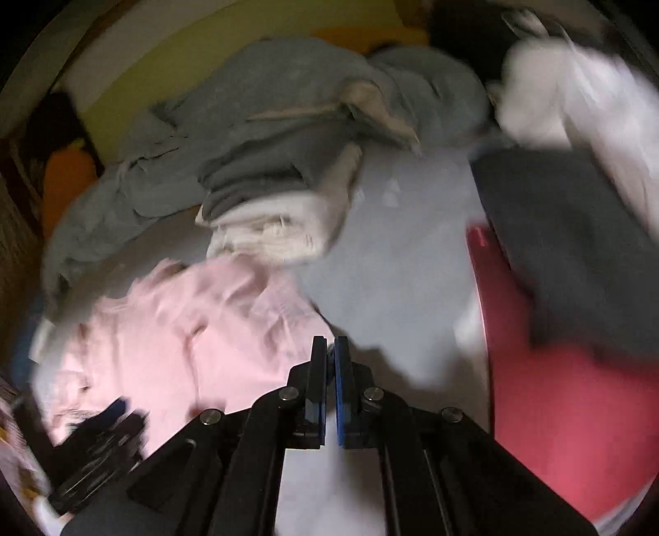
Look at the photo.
How much farther away does the spot at pixel 156,96 sit than the spot at pixel 311,396? (in centimetres)
53.5
Range to the spot at pixel 309,384? (in centimetres)
8.7
Estimate depth: the spot at pixel 490,325. (in centimetres)
13.4
Report the depth value at the spot at pixel 356,136. (in centimetres)
33.1
